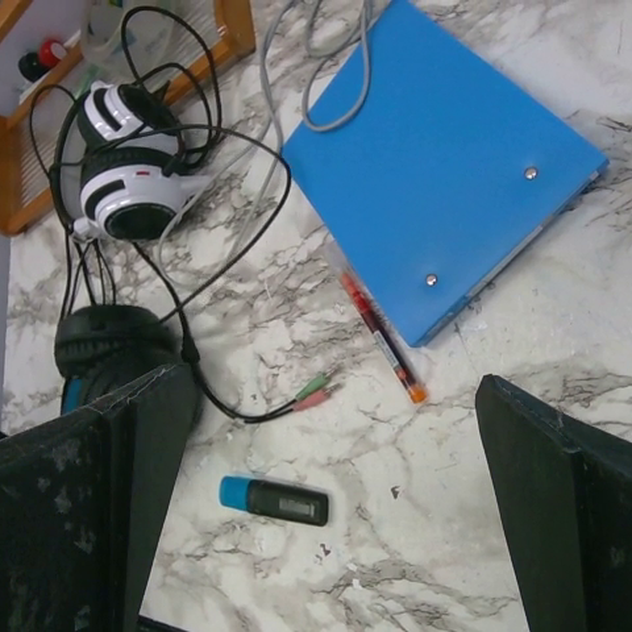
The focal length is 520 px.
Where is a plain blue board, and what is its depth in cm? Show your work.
Location: (419, 190)
Opposite edges: (338, 244), (505, 78)
Span in the image = √((505 - 338)² + (244 - 78)²) = 235 px
True span ≈ 15.9 cm
Depth = focal length × true span / span in the image = 520 × 15.9 / 235 = 35.2 cm
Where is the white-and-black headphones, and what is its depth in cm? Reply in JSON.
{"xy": [136, 183], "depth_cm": 45.2}
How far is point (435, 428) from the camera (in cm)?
34.8
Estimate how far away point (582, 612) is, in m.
0.083
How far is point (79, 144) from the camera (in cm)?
58.2
